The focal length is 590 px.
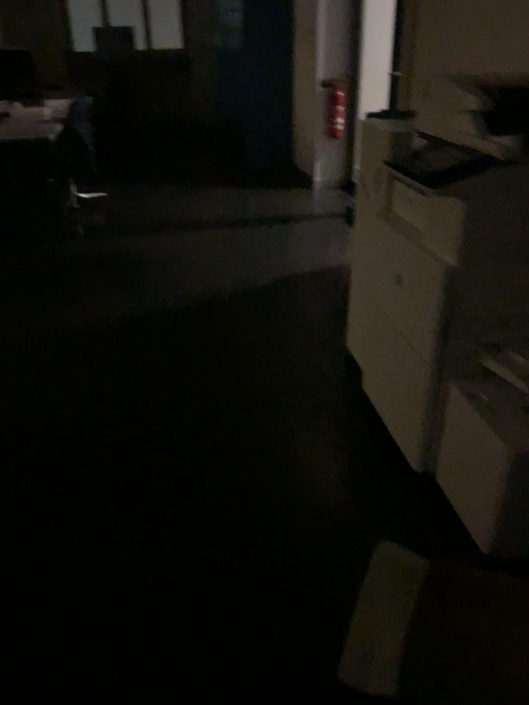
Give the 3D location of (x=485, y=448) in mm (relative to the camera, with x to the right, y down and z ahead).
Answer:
(601, 283, 1597)

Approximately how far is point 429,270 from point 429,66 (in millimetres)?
1735

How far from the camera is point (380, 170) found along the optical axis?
6.72ft

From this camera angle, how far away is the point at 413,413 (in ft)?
6.10

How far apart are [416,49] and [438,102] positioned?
1497mm

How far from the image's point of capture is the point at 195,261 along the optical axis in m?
3.91

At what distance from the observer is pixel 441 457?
69.8 inches

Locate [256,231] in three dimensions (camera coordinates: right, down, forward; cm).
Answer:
(-5, -85, 439)

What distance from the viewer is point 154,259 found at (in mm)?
3977

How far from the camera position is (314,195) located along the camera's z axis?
15.9ft

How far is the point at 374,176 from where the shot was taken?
2.04m

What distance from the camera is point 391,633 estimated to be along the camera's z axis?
3.80 ft

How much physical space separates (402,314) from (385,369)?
231 millimetres

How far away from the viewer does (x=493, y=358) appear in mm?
1697

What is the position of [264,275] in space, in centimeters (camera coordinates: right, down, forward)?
(1, -43, 361)
